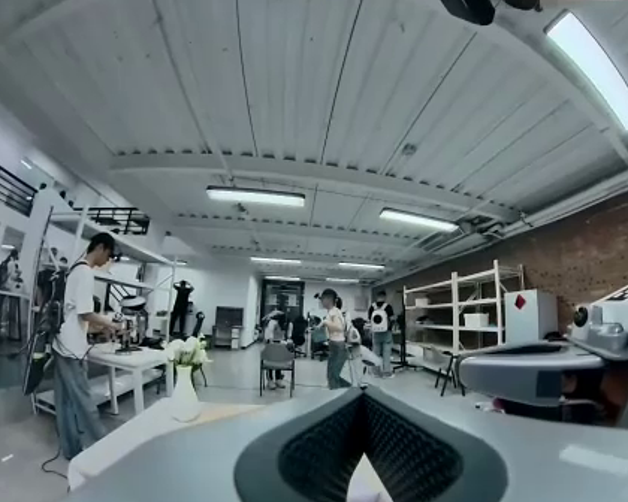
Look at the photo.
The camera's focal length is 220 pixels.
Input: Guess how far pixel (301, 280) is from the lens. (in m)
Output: 5.75 m
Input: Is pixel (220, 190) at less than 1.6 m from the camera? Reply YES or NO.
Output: NO
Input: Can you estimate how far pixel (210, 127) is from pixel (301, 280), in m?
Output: 4.20 m
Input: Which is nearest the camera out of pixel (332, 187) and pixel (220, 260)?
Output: pixel (332, 187)
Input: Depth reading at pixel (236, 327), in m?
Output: 5.57 m
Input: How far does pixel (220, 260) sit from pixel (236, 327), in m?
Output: 1.77 m
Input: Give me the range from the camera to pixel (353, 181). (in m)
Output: 2.61 m
